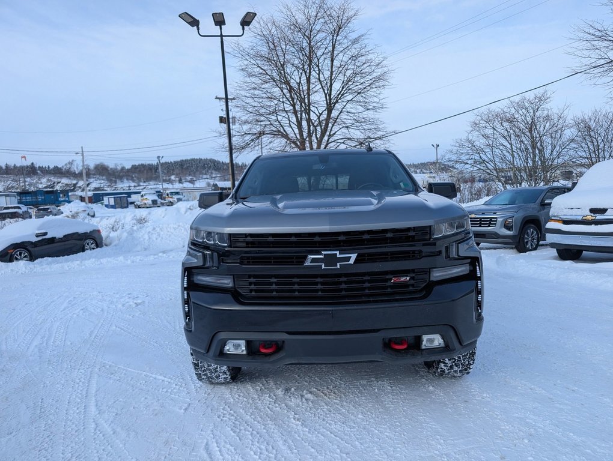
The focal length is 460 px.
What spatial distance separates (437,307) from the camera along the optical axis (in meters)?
2.70

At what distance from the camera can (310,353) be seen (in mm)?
2709

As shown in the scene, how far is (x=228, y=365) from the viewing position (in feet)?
9.48

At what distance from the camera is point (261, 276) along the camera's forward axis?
2.79m

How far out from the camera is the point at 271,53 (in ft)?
81.5

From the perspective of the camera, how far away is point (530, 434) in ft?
8.41

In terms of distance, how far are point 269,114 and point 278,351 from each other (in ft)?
76.9

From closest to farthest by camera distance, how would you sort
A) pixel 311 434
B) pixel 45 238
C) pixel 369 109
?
pixel 311 434, pixel 45 238, pixel 369 109

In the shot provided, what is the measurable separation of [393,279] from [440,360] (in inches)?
33.4

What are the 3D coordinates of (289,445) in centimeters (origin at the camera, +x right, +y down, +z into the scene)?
(-9, 119, 258)

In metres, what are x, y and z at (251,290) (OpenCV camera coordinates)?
(-0.33, 0.37, 2.81)

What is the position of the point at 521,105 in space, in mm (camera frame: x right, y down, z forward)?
(12831, -7483, 27766)

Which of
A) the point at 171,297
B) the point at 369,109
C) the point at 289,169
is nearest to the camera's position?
the point at 289,169

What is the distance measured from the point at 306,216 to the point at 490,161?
96.2ft

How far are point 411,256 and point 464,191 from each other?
3090 centimetres

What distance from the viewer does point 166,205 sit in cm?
6594

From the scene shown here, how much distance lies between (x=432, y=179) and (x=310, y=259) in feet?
122

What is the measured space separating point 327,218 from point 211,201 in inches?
79.4

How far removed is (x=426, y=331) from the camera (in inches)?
107

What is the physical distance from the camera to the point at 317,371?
3.61 meters

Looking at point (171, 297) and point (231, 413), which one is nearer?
point (231, 413)

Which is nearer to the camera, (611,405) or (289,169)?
(611,405)

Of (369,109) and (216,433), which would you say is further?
(369,109)
